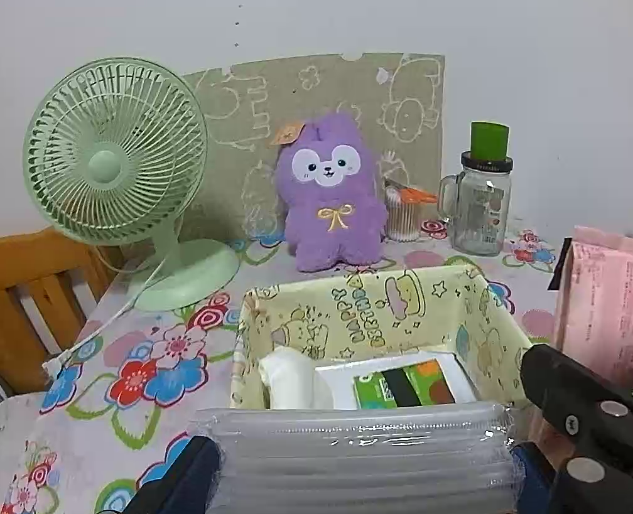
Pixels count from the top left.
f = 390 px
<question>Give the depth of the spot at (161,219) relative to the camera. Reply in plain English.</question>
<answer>In camera coordinates, the spot at (161,219) has a depth of 422mm.</answer>
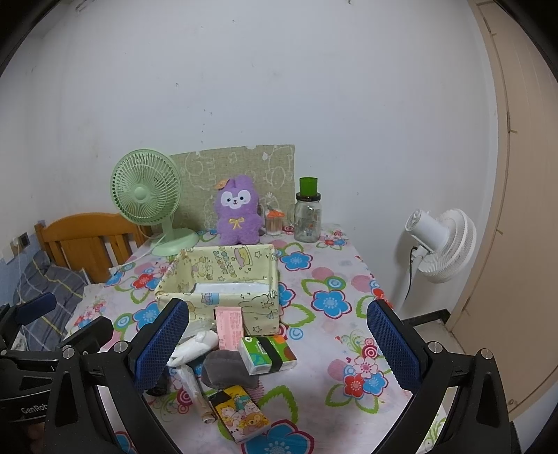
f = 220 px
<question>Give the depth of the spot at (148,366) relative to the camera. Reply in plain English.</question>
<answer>In camera coordinates, the spot at (148,366) has a depth of 61mm.</answer>
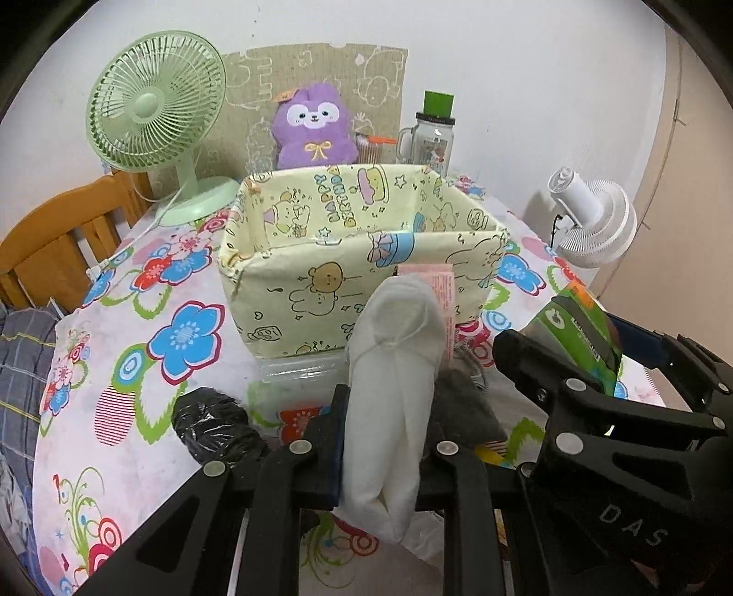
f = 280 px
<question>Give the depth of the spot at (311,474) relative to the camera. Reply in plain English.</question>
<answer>In camera coordinates, the spot at (311,474) has a depth of 69mm.</answer>
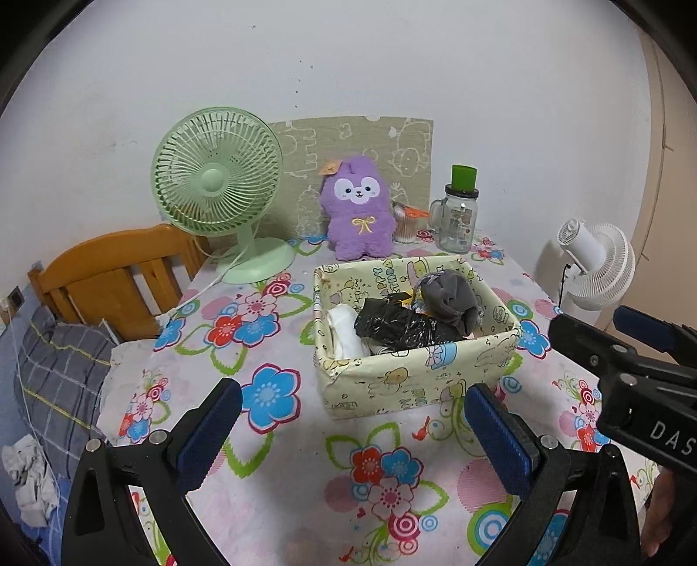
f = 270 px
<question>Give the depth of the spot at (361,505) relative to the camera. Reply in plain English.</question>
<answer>In camera coordinates, the spot at (361,505) has a depth of 190mm.</answer>
